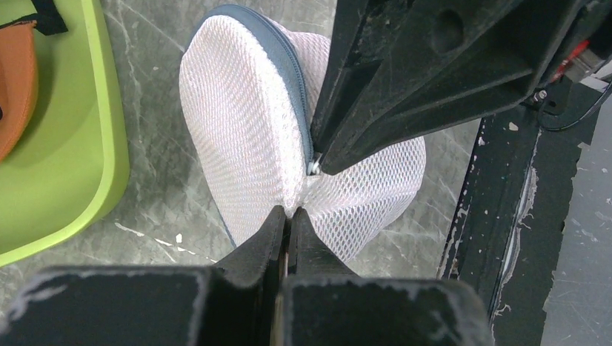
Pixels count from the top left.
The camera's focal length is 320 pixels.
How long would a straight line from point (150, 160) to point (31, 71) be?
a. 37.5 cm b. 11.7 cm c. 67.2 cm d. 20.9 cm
b.
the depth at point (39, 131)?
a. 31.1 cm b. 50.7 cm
a.
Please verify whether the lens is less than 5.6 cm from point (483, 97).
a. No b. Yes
a.
